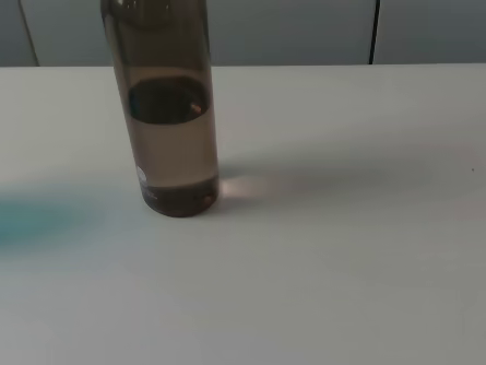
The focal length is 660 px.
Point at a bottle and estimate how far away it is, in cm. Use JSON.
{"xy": [184, 155], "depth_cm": 43.2}
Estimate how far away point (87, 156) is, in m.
0.499
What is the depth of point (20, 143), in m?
0.505
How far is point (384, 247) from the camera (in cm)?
44.8
